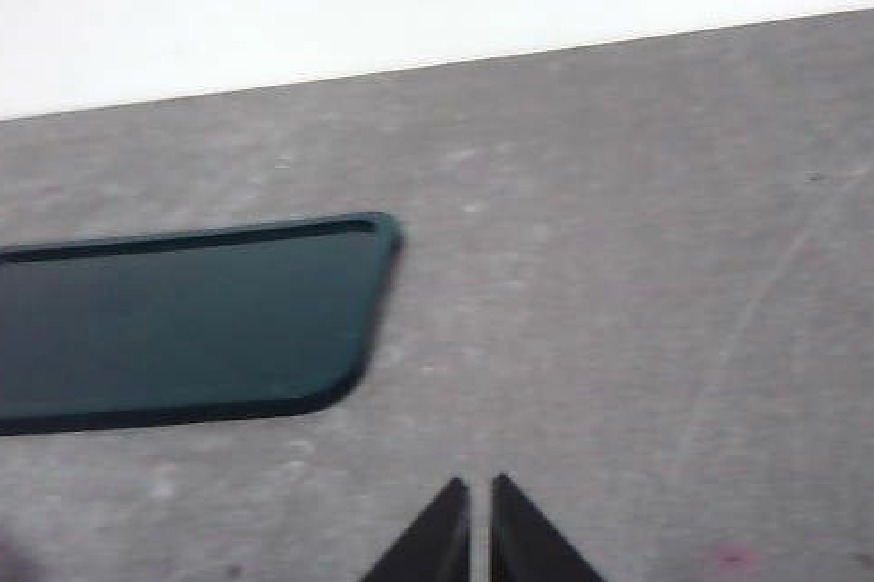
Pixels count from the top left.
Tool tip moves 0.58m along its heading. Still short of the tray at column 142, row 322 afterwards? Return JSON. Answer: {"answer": false}
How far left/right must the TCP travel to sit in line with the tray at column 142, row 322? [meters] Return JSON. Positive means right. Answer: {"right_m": -0.167}
